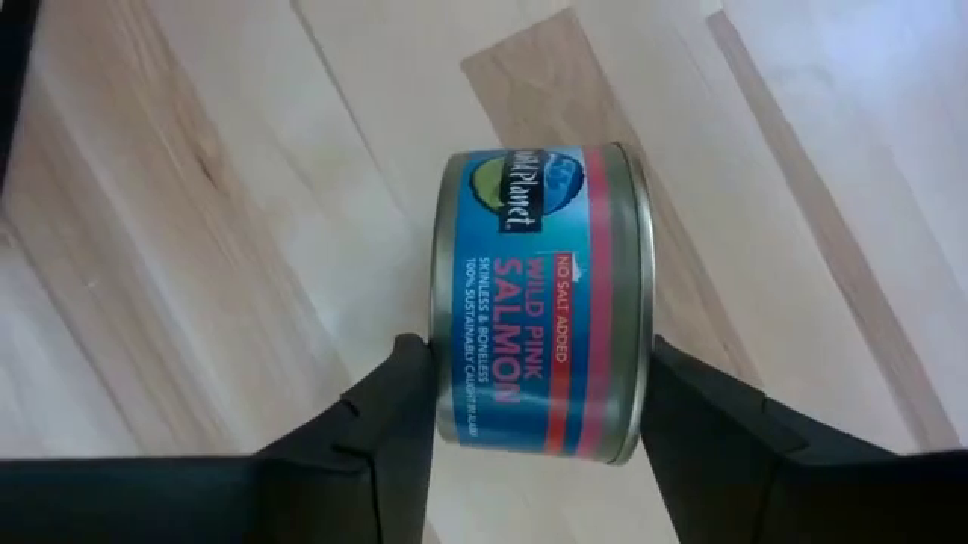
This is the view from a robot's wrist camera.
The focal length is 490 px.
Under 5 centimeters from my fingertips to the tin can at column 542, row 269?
Yep.
